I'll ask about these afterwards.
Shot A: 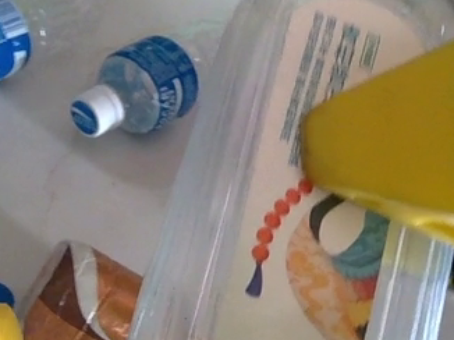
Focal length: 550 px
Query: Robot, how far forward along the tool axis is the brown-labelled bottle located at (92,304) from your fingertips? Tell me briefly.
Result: 4.9 inches along the approach axis.
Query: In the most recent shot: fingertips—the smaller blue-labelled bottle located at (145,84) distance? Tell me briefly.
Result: 11.9 inches, roughly.
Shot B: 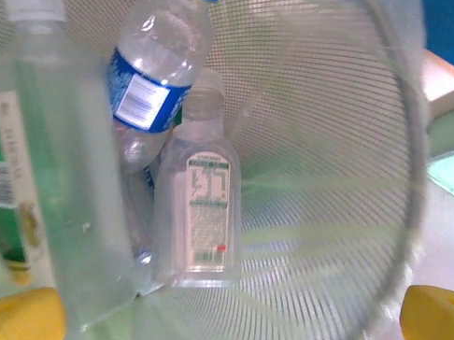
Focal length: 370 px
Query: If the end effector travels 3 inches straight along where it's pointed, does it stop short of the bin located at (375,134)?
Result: Yes
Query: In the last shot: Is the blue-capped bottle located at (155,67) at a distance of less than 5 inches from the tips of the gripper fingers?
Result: No
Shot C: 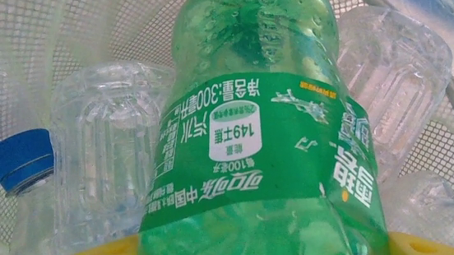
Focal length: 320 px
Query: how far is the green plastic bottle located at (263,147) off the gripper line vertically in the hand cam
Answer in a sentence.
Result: That's 1.5 inches up, gripper frame.
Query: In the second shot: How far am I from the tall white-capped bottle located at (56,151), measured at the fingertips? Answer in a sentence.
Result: The tall white-capped bottle located at (56,151) is 6.1 inches away.
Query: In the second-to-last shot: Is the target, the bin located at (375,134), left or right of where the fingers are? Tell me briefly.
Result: Going by the photo, right.
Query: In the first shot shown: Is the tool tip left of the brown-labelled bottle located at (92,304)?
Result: No
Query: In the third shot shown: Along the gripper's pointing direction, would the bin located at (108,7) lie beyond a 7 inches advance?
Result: No
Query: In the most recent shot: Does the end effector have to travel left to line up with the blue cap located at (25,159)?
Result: Yes
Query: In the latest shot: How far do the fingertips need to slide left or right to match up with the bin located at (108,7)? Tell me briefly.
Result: 3.0 inches to the left.
